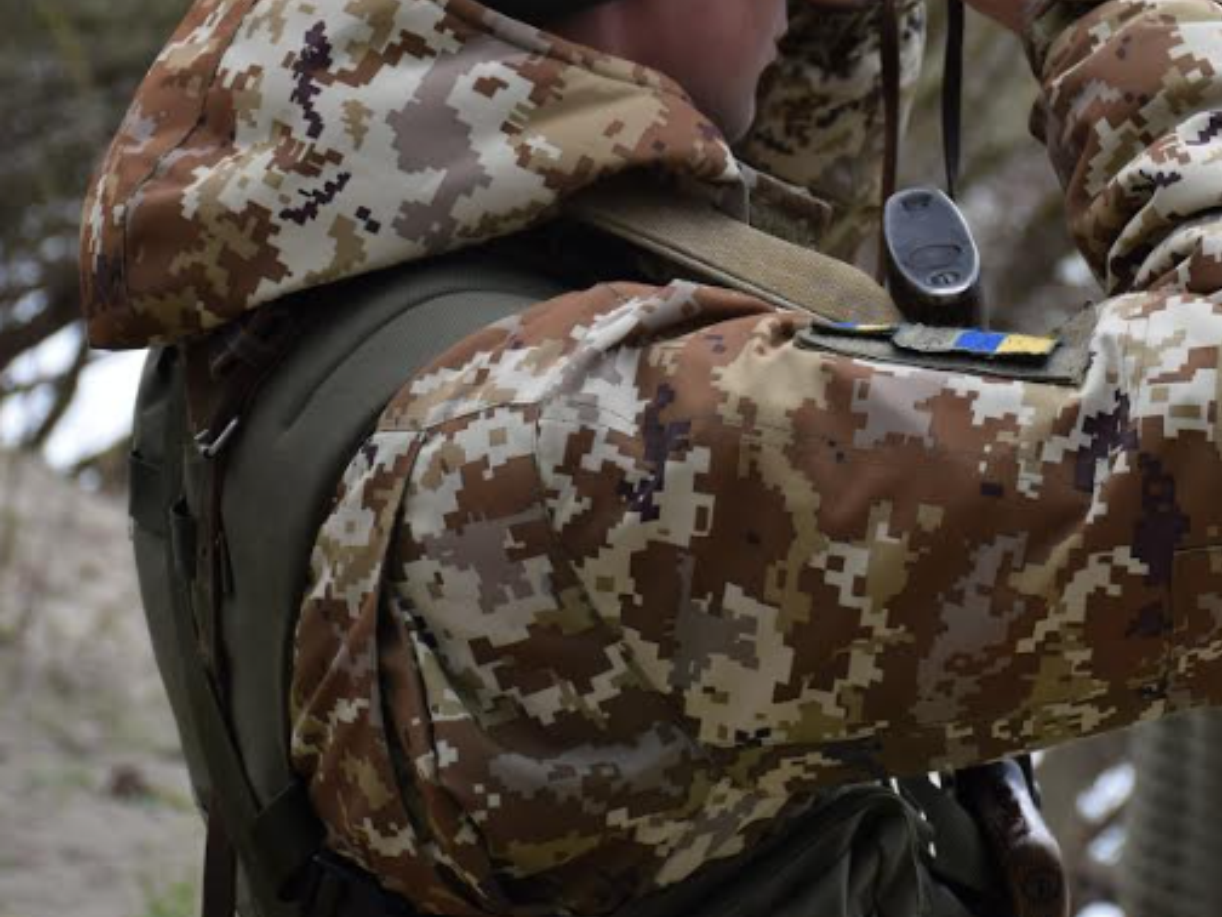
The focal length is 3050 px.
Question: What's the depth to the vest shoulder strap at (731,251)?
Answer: About 155 centimeters.

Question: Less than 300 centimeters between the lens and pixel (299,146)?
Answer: yes

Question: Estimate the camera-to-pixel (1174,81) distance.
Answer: Looks like 154 centimeters.

